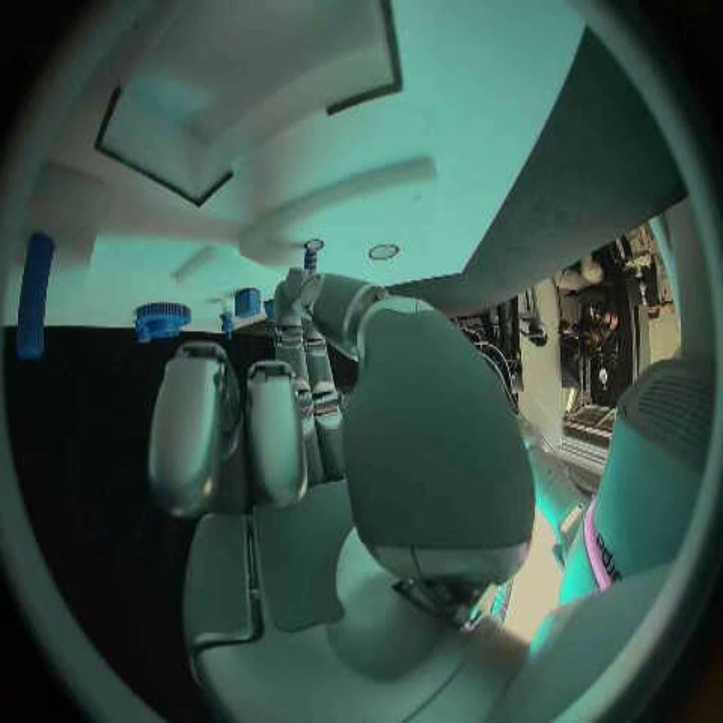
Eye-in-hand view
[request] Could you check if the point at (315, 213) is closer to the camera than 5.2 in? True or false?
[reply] true
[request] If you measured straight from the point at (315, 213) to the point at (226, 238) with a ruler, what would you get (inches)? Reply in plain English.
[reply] Around 2.2 in, point to point.
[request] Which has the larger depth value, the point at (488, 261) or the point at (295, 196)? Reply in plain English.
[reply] Looks like the point at (488, 261).
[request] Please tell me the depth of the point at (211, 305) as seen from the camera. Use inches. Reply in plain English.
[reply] 7.2 in, roughly.
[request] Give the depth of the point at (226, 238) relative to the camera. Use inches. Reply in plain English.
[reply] I'd say 3.8 in.
